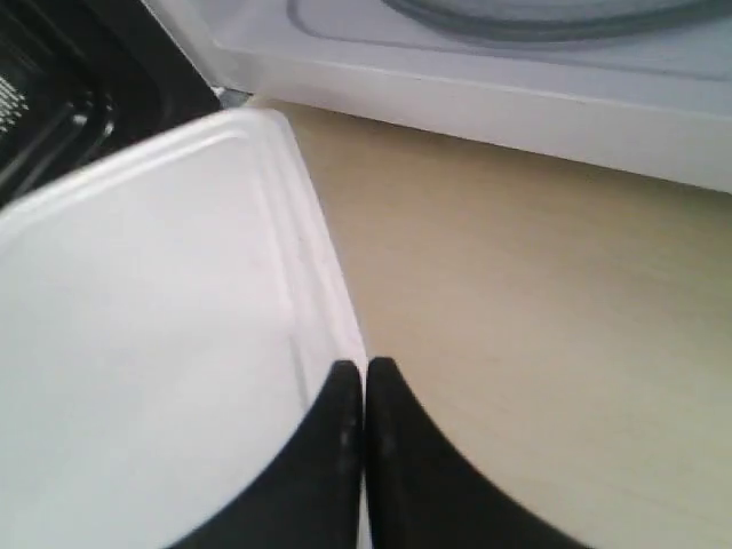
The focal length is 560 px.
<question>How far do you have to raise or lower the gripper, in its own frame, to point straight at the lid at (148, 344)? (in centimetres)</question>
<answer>Down 4.1 centimetres.</answer>
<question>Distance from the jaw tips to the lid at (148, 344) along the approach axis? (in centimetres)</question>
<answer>Approximately 9.6 centimetres.</answer>
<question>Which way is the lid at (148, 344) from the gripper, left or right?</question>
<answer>Left.</answer>
